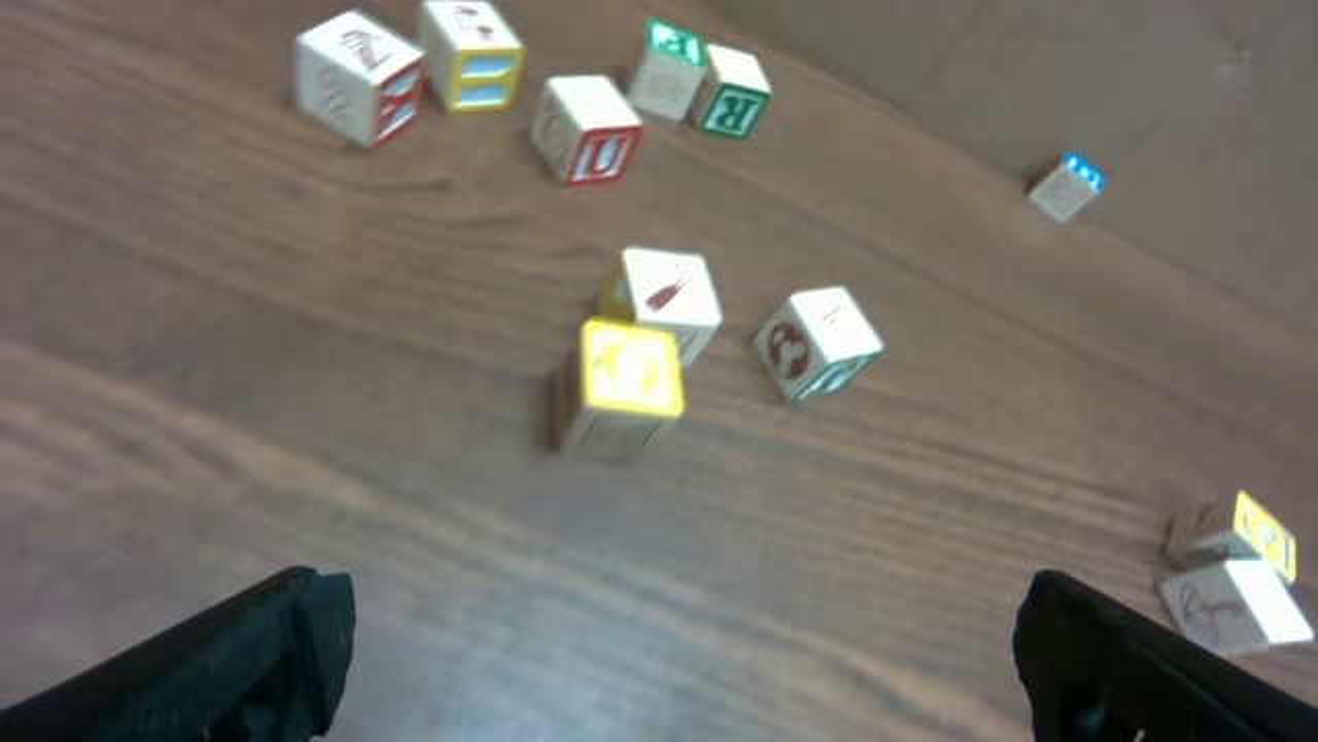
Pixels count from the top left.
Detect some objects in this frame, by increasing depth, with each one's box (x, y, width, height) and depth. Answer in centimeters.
1. wooden alphabet block: [554, 319, 130, 141]; 19.0 cm
2. wooden alphabet block: [599, 247, 124, 120]; 21.9 cm
3. wooden alphabet block: [294, 10, 130, 136]; 22.4 cm
4. wooden alphabet block: [754, 286, 129, 116]; 23.9 cm
5. wooden alphabet block: [1159, 561, 155, 94]; 25.6 cm
6. wooden alphabet block: [531, 74, 112, 111]; 25.7 cm
7. wooden alphabet block: [418, 0, 107, 111]; 26.0 cm
8. wooden alphabet block: [1166, 491, 131, 92]; 27.4 cm
9. wooden alphabet block: [628, 19, 78, 103]; 31.9 cm
10. wooden alphabet block: [690, 43, 82, 95]; 32.8 cm
11. wooden alphabet block: [1028, 153, 78, 70]; 43.4 cm

